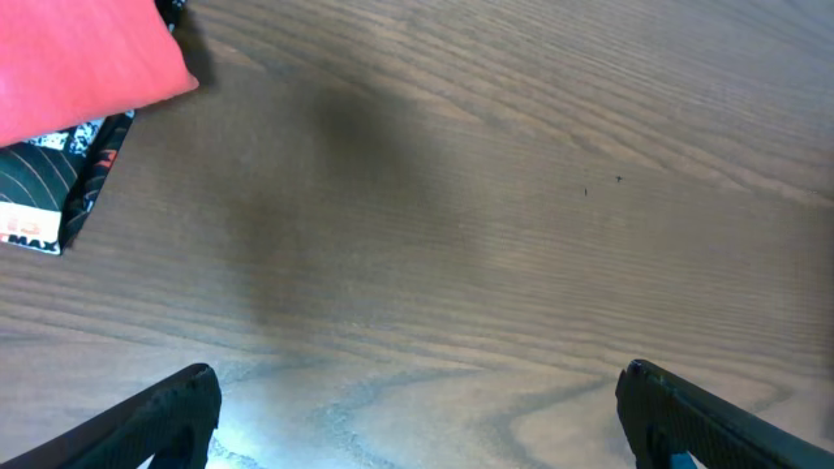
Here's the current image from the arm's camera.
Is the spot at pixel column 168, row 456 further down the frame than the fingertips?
yes
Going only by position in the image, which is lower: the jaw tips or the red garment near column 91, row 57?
the jaw tips
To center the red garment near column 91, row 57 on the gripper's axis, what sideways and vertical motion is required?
15.3 cm left / 6.1 cm up
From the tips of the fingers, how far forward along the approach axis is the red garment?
14.0 cm
